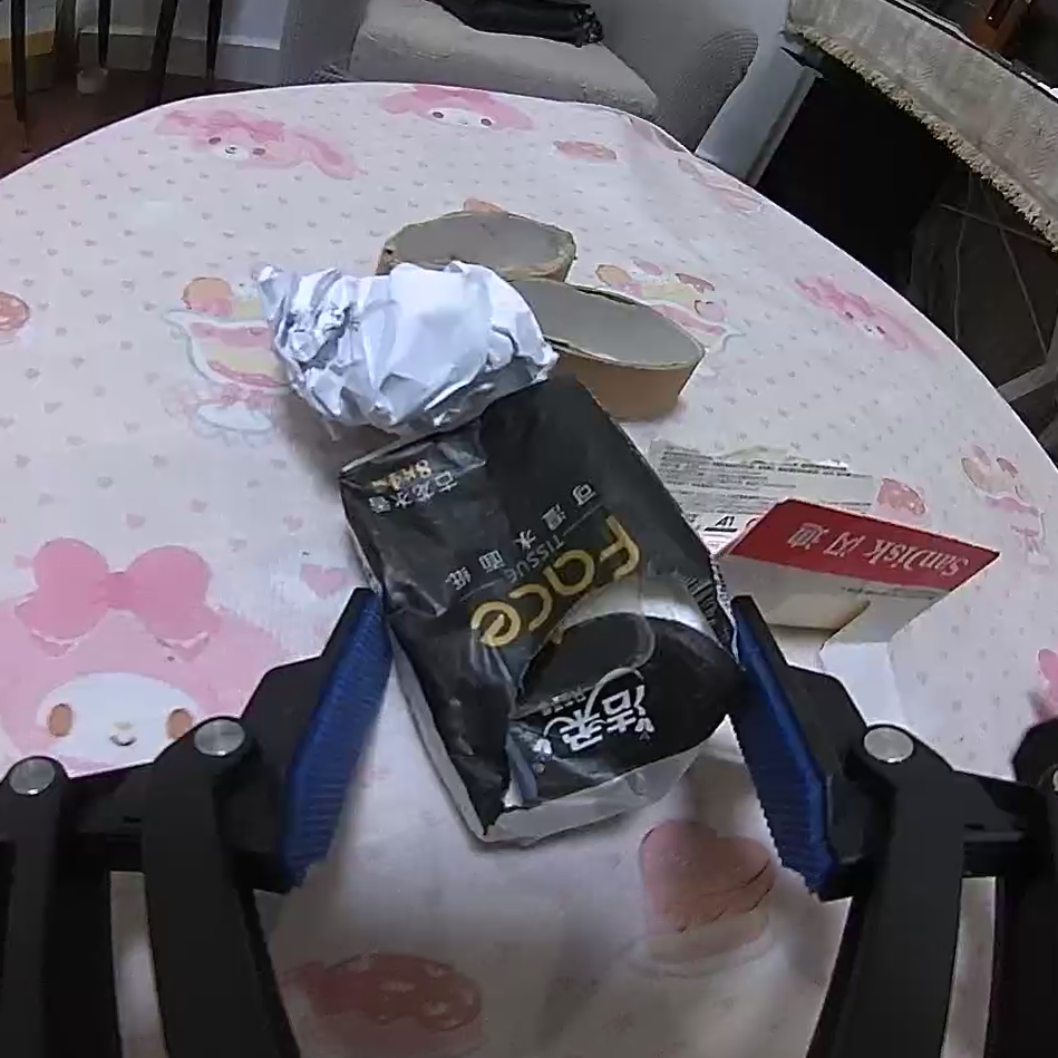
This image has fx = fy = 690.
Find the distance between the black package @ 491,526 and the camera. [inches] roughly 4.7 inches
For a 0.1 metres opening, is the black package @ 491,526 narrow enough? yep
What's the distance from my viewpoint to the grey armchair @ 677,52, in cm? roughly 95.7 centimetres
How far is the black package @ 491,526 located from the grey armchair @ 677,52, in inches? roughly 41.8 inches
